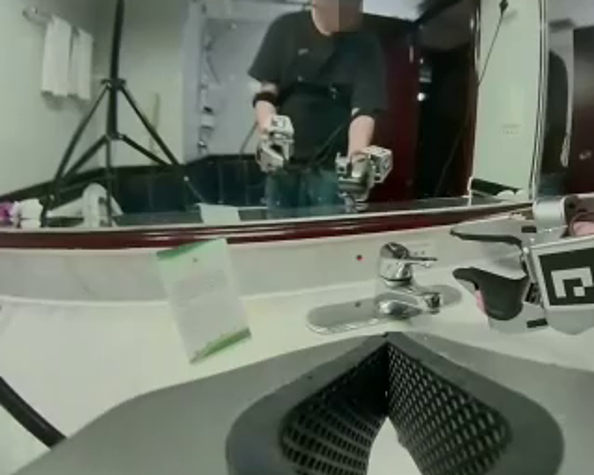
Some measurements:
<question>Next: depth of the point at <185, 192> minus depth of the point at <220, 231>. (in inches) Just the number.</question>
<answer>53.6</answer>
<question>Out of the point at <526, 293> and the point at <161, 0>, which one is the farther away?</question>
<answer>point at <161, 0></answer>
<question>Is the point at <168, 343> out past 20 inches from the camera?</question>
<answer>No</answer>
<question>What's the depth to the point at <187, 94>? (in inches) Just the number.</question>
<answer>66.9</answer>
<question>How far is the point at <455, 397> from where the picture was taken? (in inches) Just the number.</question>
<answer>2.7</answer>
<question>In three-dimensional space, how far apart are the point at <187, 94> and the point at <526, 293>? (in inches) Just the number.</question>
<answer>79.1</answer>
